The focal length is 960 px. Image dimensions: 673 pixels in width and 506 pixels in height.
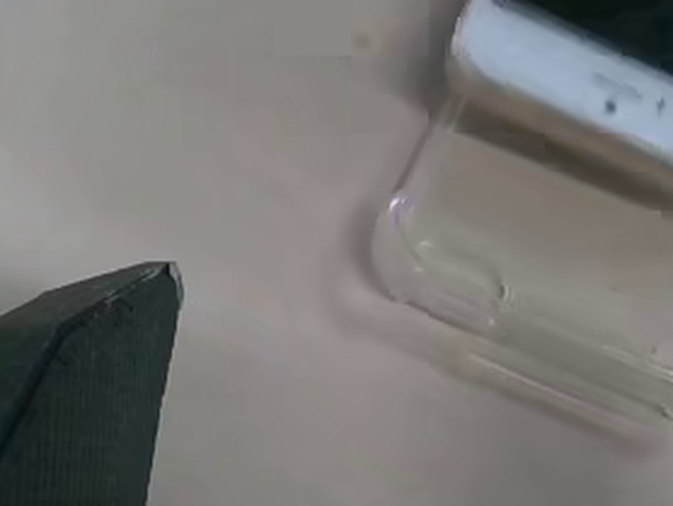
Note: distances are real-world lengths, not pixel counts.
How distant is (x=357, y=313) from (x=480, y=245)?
2.3 centimetres

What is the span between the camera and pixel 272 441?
128mm

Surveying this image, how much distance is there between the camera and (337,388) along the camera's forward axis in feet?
0.437

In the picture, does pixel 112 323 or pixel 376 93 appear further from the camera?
pixel 376 93

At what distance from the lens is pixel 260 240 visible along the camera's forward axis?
0.474ft

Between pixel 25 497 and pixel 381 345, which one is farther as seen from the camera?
pixel 381 345

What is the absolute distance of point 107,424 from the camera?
3.29 inches

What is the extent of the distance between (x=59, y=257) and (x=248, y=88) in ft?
0.138

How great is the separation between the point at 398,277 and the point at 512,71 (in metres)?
0.041

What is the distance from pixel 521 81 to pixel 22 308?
0.319 feet

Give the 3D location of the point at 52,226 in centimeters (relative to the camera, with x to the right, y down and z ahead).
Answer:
(-4.0, -0.4, 14.1)

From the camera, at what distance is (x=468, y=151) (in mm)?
157

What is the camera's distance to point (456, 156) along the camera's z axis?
156 mm

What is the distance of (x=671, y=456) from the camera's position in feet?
0.434

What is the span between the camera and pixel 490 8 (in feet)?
0.529

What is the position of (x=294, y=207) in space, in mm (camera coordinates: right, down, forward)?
(-6, -7, 148)

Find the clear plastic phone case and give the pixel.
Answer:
(587,277)

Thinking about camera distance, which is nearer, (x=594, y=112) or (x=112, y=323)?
(x=112, y=323)
